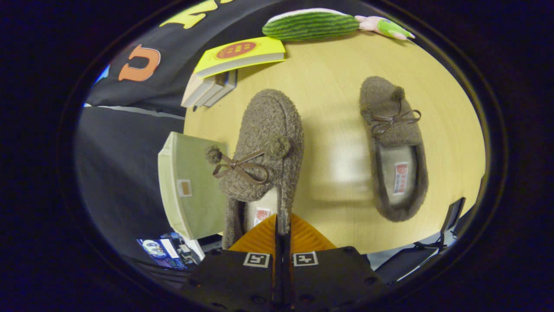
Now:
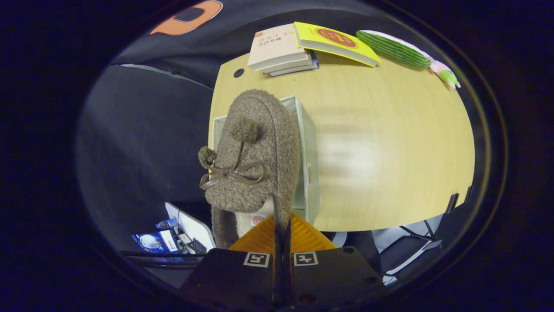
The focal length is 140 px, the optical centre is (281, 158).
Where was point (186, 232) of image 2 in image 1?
[186, 243]
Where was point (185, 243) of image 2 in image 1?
[185, 252]
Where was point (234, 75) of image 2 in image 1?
[193, 110]
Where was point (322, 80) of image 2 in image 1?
[237, 98]
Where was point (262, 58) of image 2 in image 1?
[187, 97]
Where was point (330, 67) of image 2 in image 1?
[244, 82]
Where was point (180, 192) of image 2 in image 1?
hidden
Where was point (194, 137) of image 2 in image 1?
hidden
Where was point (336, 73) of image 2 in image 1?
[248, 86]
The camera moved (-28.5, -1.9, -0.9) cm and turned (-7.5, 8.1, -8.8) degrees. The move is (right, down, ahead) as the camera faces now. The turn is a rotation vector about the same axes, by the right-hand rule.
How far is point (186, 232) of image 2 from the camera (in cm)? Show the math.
Same point in image 1: (186, 243)
Lens distortion: too large to triangulate
Depth by eye ≈ 64.7 cm
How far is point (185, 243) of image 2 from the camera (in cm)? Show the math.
Same point in image 1: (185, 252)
Lens distortion: too large to triangulate
Depth by eye ≈ 59.2 cm
